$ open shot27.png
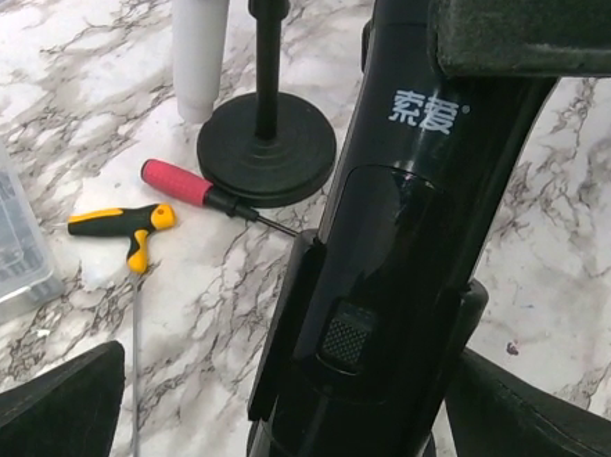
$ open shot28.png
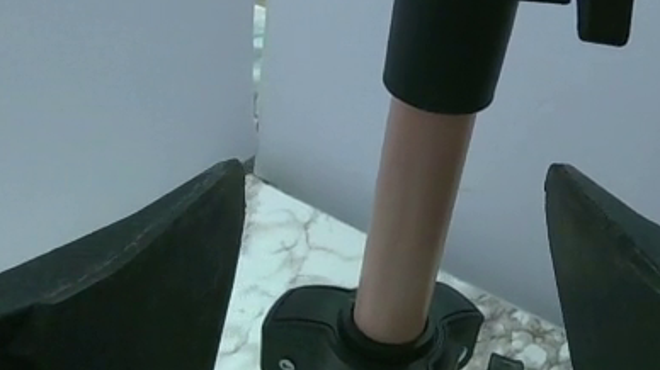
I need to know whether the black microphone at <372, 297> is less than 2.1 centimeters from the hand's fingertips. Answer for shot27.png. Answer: No.
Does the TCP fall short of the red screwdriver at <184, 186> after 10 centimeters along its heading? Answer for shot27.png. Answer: Yes.
